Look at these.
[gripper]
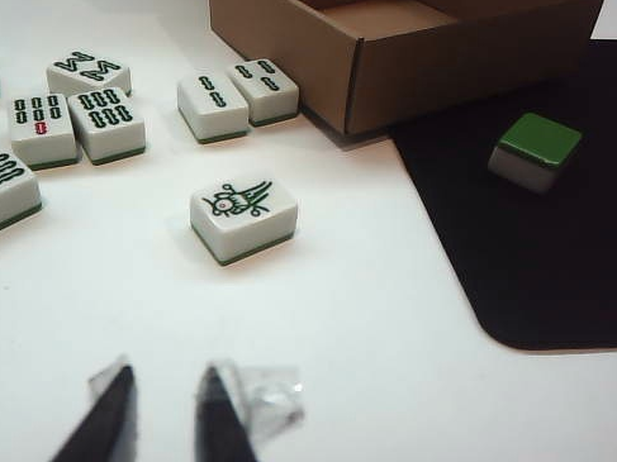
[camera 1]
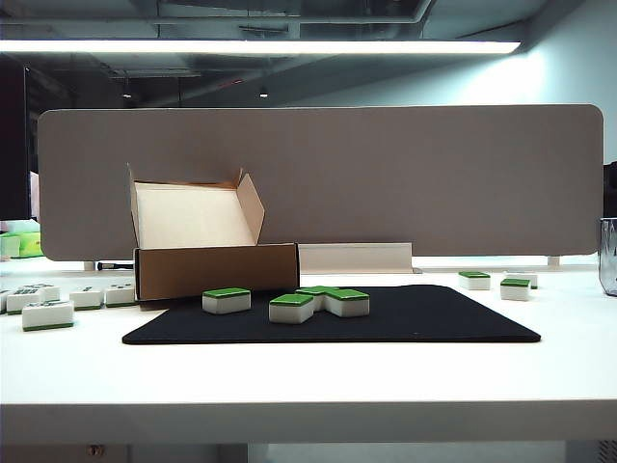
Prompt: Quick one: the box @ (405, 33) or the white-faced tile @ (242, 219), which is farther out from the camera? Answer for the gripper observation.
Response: the box

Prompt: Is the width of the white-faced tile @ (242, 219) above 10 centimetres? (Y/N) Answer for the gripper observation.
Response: N

